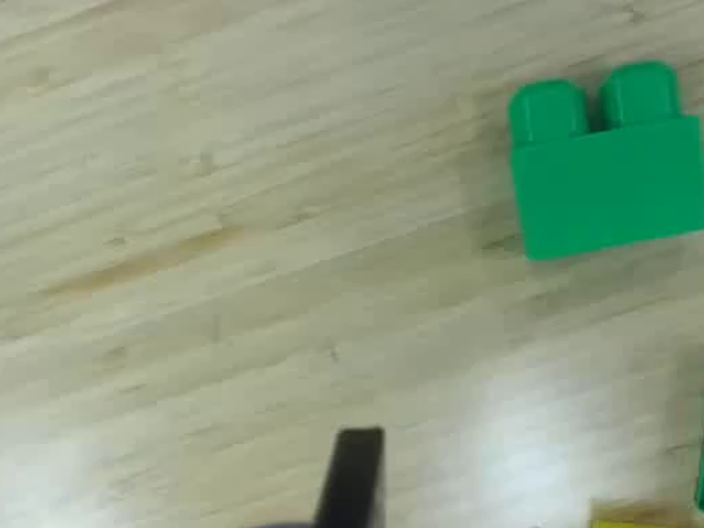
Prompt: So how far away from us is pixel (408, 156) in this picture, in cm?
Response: 36.1 cm

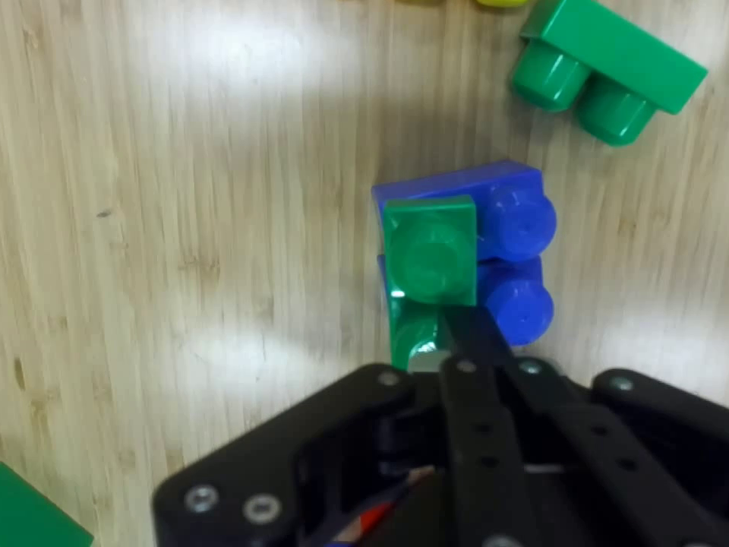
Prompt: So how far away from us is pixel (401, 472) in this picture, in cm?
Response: 12.2 cm

